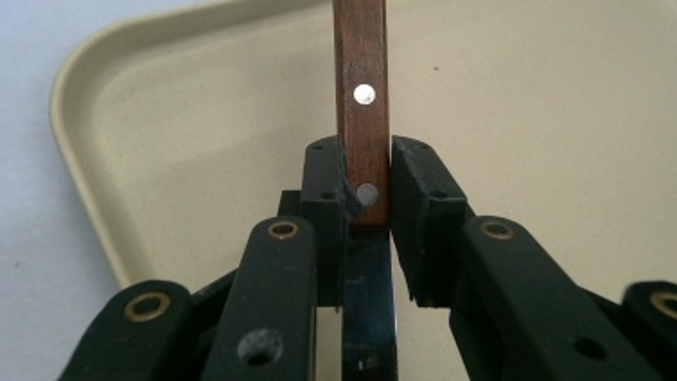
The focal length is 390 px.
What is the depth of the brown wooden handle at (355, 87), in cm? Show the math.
Actual span ≈ 1.3 cm
Opposite edges: (336, 88), (386, 87)
Span in the image = √((386 - 336)² + (88 - 87)²) = 50 px
Distance = focal length · actual span / span in the image = 390 · 1.3 / 50 = 10.1 cm
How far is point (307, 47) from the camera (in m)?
0.16
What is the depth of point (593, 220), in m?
0.17
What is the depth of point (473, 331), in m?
0.07
